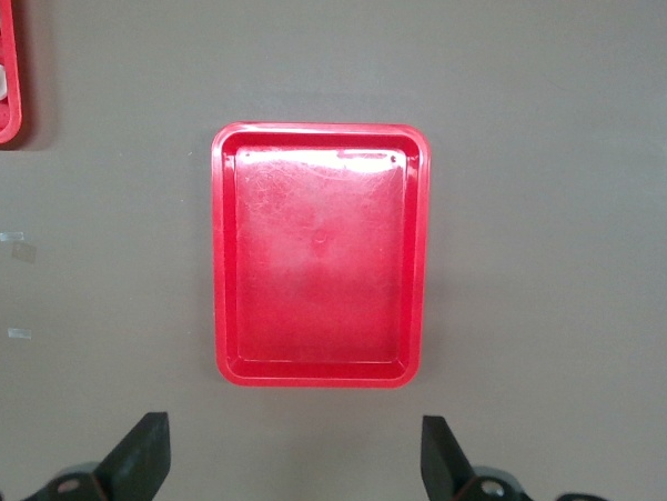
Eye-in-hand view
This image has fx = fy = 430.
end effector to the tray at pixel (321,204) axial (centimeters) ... 40.0
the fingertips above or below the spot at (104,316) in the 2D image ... below
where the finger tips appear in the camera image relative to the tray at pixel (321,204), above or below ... below
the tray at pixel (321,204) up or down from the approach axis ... up
